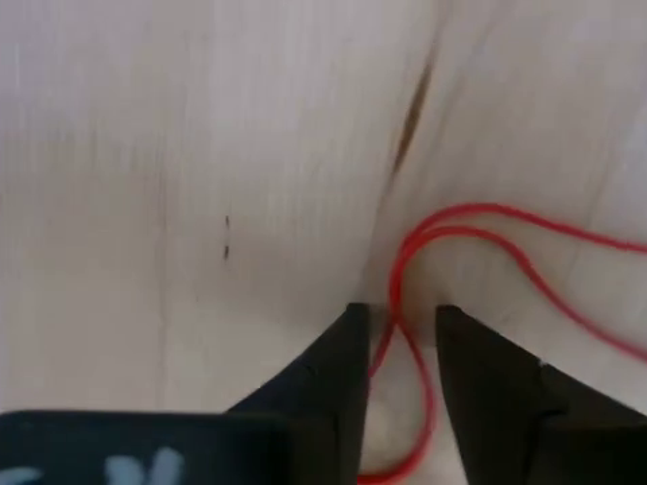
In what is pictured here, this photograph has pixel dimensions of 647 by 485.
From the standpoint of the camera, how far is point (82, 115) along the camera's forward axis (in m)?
0.085

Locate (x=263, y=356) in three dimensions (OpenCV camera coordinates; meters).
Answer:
(-0.012, 0.024, 0.092)

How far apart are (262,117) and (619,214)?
6.5 centimetres

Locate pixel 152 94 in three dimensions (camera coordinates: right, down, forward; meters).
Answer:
(-0.031, -0.027, 0.081)

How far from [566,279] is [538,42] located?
41mm

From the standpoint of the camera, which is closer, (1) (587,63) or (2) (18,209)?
(1) (587,63)

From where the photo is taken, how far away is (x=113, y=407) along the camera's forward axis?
0.103 m

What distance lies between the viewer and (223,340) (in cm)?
9.2

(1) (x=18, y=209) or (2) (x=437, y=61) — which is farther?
(1) (x=18, y=209)

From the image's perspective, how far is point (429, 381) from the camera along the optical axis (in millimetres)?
90

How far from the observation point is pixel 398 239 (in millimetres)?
81

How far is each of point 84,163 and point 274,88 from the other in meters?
0.041

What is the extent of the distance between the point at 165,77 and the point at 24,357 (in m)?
0.072

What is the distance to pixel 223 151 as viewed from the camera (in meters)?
0.082

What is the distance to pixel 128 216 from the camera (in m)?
0.089

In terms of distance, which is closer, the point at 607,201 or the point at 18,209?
the point at 607,201

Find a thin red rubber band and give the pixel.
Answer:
[549, 283]

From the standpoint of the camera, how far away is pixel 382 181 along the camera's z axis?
78 mm
